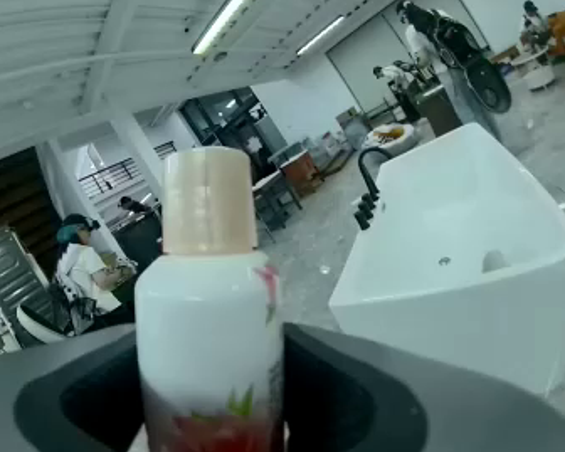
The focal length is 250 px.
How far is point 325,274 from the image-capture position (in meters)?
2.23

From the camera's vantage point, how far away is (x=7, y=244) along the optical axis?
1566mm

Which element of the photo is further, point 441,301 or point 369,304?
point 369,304

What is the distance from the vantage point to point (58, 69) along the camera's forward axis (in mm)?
1519

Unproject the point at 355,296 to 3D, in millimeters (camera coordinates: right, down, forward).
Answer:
(243, 230, 846)

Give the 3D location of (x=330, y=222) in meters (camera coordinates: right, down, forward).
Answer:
(0.599, -0.039, 3.249)

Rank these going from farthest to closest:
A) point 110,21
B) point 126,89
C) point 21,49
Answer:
point 126,89 → point 110,21 → point 21,49

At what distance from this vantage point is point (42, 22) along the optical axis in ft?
3.27

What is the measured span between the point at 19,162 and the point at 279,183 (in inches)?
161.76

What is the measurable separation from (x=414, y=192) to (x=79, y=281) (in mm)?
2452

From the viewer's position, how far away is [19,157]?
6.267 ft

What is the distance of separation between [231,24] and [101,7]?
2.04 metres

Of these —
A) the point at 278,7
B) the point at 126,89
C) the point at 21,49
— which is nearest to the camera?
the point at 21,49

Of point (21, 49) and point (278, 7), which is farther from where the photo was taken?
point (278, 7)

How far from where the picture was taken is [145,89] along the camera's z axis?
9.713ft

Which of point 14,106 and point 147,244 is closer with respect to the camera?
point 14,106

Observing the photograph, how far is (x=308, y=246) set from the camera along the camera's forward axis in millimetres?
2961

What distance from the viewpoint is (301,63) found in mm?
5580

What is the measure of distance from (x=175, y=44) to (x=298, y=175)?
3.37m

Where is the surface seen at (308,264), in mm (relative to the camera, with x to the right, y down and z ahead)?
(260, 380, 2562)

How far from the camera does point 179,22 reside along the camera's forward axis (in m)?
2.15

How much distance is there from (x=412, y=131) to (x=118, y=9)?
4.25 meters

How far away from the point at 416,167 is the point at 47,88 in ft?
10.99
